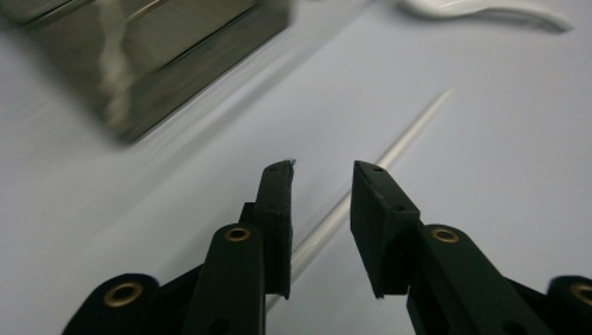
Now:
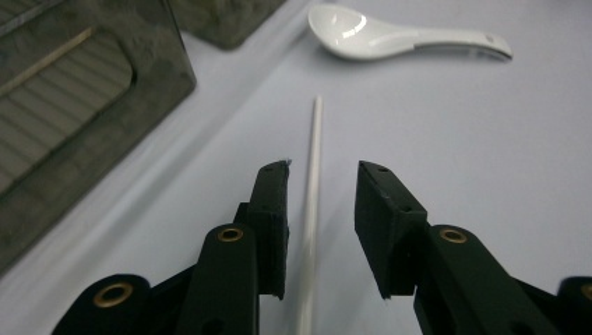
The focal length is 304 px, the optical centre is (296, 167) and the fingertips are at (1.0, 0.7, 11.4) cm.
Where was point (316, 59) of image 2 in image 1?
[391, 14]
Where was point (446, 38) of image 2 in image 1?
[512, 5]
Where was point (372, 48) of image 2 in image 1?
[445, 7]
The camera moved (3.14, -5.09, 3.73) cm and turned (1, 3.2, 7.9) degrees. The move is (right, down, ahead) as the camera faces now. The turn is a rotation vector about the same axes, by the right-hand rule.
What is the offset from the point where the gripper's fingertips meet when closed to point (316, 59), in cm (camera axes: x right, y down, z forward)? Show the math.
Same point in image 1: (391, 14)
Lens distortion: small
With the camera's turn undone = (391, 14) rotated by (-1, -3.2, -7.9) degrees = (351, 12)
Shift in y = 12 − 59 = -47 px
Pixels from centre = 12 − 167 = -155 px
Depth = (focal length × move down − pixels from centre × move ahead) / shift = (304 × (-5.09) − (-155) × 3.73) / (-47) = (-1547.36 − (-578.15)) / (-47) = -969.21 / (-47) = 20.6 cm
Right of the camera = (x − centre x) × depth / focal length = (316 − 296) × 20.6 / 304 = 1.4 cm
Down from the camera = (y − centre y) × depth / focal length = (59 − 167) × 20.6 / 304 = -7.3 cm
Offset = (right, down, depth) − fingertips = (1.4, -7.3, 20.6) − (1.0, 0.7, 11.4) = (0.4, -8.0, 9.2) cm
Is that point where the fingertips would close? no
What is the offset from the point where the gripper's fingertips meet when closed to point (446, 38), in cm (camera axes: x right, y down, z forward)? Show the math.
Same point in image 1: (512, 5)
Lens distortion: small
With the camera's turn undone = (512, 5) rotated by (-1, -3.2, -7.9) degrees = (463, -8)
Shift in y = -8 − 38 = -46 px
Pixels from centre = -8 − 167 = -175 px
Depth = (focal length × move down − pixels from centre × move ahead) / shift = (304 × (-5.09) − (-175) × 3.73) / (-46) = (-1547.36 − (-652.75)) / (-46) = -894.61 / (-46) = 19.4 cm
Right of the camera = (x − centre x) × depth / focal length = (446 − 296) × 19.4 / 304 = 9.6 cm
Down from the camera = (y − centre y) × depth / focal length = (38 − 167) × 19.4 / 304 = -8.2 cm
Offset = (right, down, depth) − fingertips = (9.6, -8.2, 19.4) − (1.0, 0.7, 11.4) = (8.6, -8.9, 8.0) cm
Is that point where the fingertips would close? no
